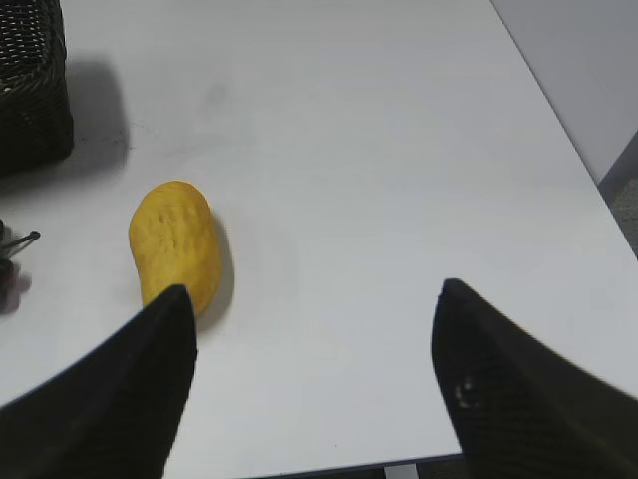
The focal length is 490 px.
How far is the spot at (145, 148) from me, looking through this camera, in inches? 18.4 in
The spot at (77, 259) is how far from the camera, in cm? 39.8 cm
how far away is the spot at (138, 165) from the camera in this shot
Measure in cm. 45.5 cm
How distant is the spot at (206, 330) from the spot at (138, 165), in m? 0.184 m
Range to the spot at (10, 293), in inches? 15.0 in
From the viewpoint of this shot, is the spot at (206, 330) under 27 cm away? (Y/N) N
